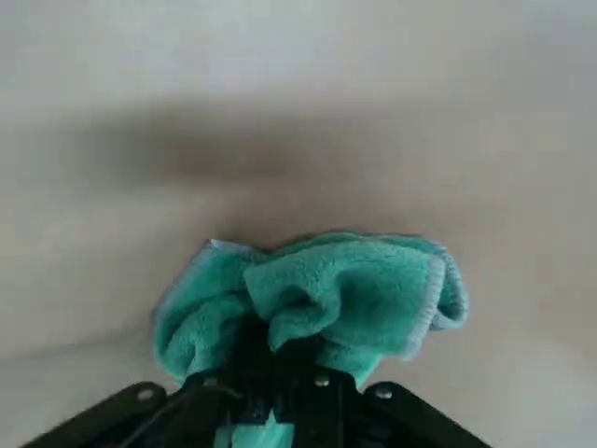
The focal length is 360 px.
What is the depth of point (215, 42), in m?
0.12
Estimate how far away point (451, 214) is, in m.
0.17
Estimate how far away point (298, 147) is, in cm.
14.3
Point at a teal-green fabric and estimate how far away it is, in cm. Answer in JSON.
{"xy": [371, 293], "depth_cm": 13.6}
